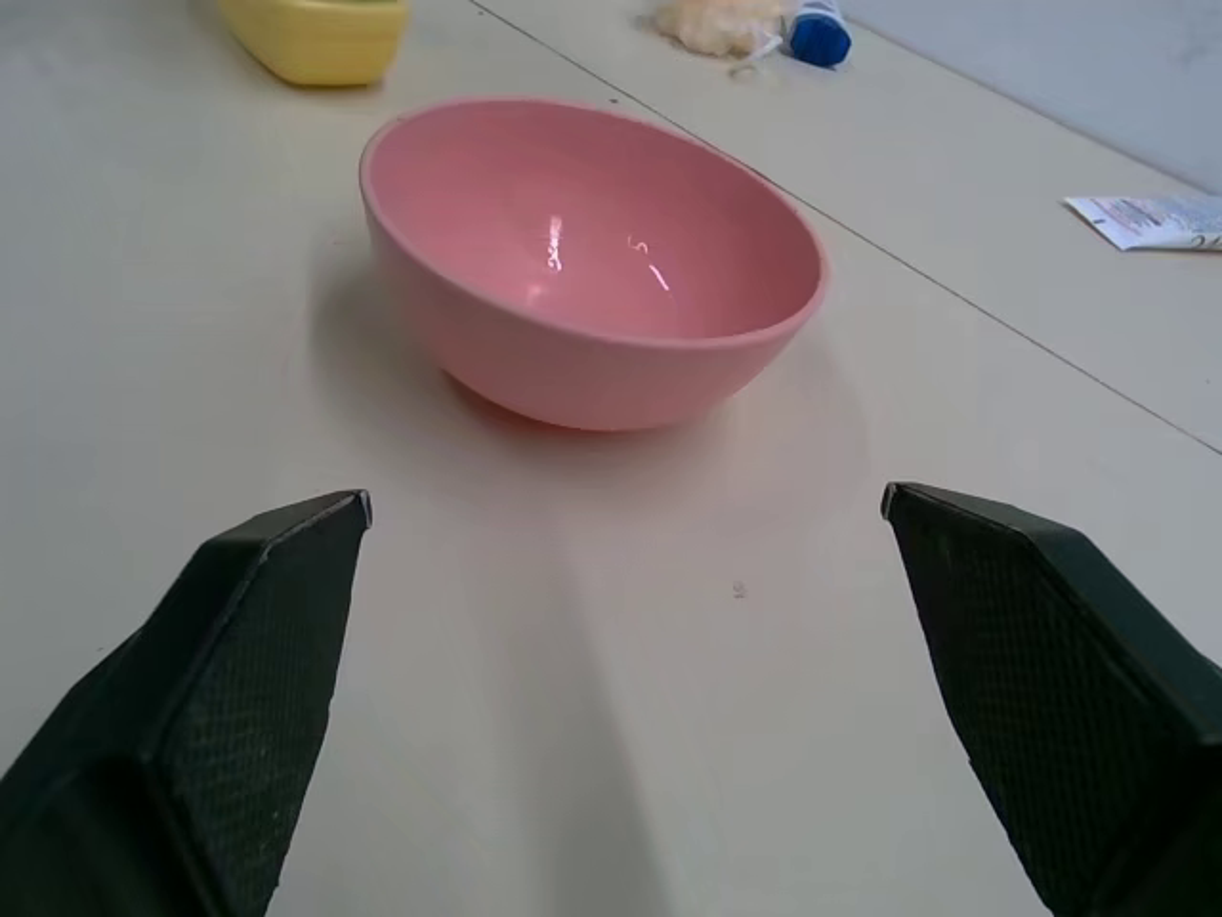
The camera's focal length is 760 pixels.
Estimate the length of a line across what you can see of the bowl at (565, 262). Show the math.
Real span ~ 11.6 cm
Edge pixels: (363, 195), (790, 337)
Span in the image = sqrt((790 - 363)**2 + (337 - 195)**2) = 450 px
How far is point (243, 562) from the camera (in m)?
0.070
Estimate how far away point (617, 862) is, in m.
0.148
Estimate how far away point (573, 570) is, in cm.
19.8
